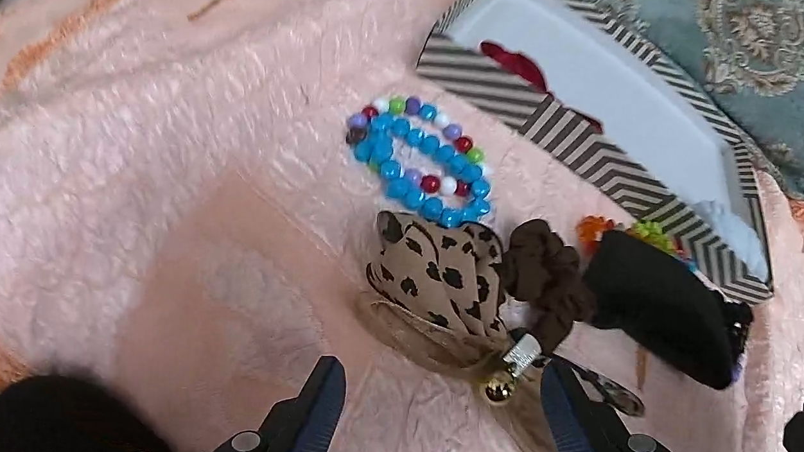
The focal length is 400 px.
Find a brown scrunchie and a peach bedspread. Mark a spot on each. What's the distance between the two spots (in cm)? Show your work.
Brown scrunchie: pixel (537, 271), depth ≈ 17.1 cm
Peach bedspread: pixel (155, 207), depth ≈ 13.1 cm
Gap in the image plane ≈ 16.2 cm
Depth gap = 17.1 - 13.1 = 4.0 cm
Total distance = √(gap in the image plane² + depth gap²) = √(16.2² + 4.0²) = 16.7 cm
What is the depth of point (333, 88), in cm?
19.3
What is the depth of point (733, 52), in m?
0.354
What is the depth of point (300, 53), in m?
0.175
